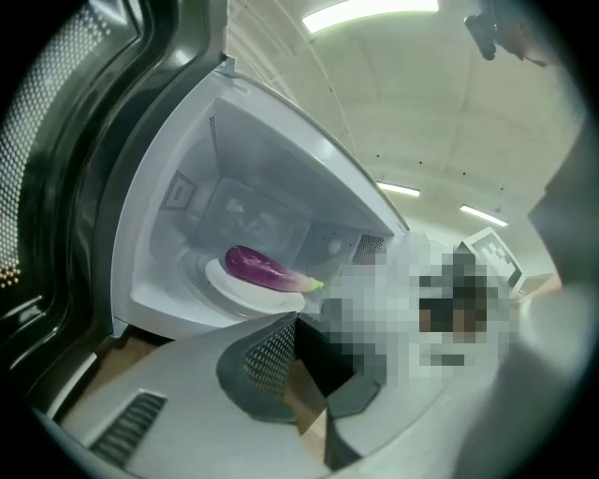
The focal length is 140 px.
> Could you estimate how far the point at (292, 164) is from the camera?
Close to 0.144 meters.
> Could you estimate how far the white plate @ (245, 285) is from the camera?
Close to 0.174 meters.
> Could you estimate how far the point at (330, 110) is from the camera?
Close to 2.187 meters.
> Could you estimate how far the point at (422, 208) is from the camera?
Close to 3.255 meters.
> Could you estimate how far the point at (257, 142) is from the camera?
Close to 0.123 meters.
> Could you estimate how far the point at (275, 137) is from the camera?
Close to 0.106 meters.
